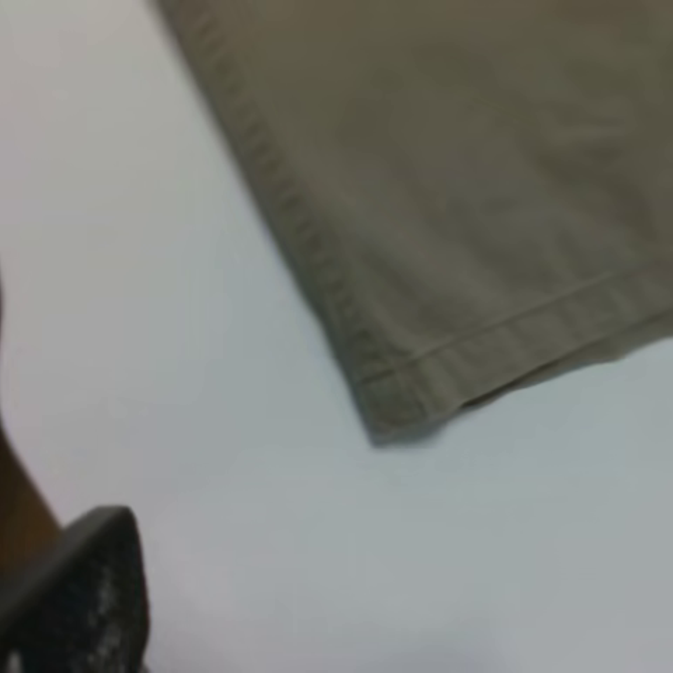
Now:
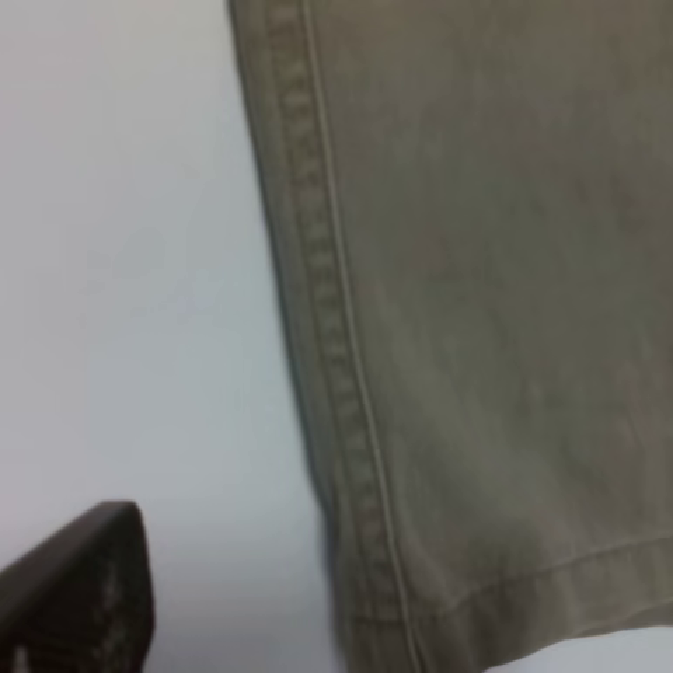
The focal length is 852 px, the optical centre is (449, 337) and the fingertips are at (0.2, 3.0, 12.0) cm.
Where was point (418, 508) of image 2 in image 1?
[378, 292]
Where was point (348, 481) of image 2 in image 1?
[325, 283]
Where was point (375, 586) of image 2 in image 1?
[363, 350]
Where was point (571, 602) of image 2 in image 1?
[516, 348]
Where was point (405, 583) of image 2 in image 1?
[384, 342]
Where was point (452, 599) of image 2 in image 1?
[422, 350]
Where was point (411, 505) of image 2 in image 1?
[372, 291]
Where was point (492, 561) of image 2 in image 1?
[444, 324]
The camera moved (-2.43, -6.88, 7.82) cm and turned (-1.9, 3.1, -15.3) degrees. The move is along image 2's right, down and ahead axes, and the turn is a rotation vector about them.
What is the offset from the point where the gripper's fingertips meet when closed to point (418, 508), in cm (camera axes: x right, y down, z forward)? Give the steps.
Same point in image 1: (378, 292)
Lens distortion: small
Corrected for the turn = (378, 292) rotated by (1.9, -3.1, 15.3) degrees = (350, 240)
Disparity in y = 240 - 508 = -268 px
Pixels from centre = 240 - 337 = -97 px
Depth = (focal length × move down - pixels from centre × move ahead) / disparity = (852 × (-6.88) - (-97) × 7.82) / (-268) = (-5861.76 - (-758.54)) / (-268) = -5103.22 / (-268) = 19.0 cm
Right of the camera = (x - centre x) × depth / focal length = (418 - 449) × 19.0 / 852 = -0.7 cm
Down from the camera = (y - centre y) × depth / focal length = (508 - 337) × 19.0 / 852 = 3.8 cm
Offset = (right, down, depth) - fingertips = (-0.7, 3.8, 19.0) - (0.2, 3.0, 12.0) = (-0.9, 0.8, 7.0) cm
Would the fingertips close on that exact spot? no
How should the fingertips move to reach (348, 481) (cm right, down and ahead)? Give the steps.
Same point in image 1: (325, 283)
Lens distortion: small
Corrected for the turn = (325, 283) rotated by (1.9, -3.1, 15.3) degrees = (300, 217)
Disparity in y = 217 - 481 = -264 px
Pixels from centre = 217 - 337 = -120 px
Depth = (focal length × move down - pixels from centre × move ahead) / disparity = (852 × (-6.88) - (-120) × 7.82) / (-264) = (-5861.76 - (-938.4)) / (-264) = -4923.36 / (-264) = 18.6 cm
Right of the camera = (x - centre x) × depth / focal length = (348 - 449) × 18.6 / 852 = -2.2 cm
Down from the camera = (y - centre y) × depth / focal length = (481 - 337) × 18.6 / 852 = 3.1 cm
Offset = (right, down, depth) - fingertips = (-2.2, 3.1, 18.6) - (0.2, 3.0, 12.0) = (-2.4, 0.1, 6.6) cm
Would the fingertips close on that exact spot? no
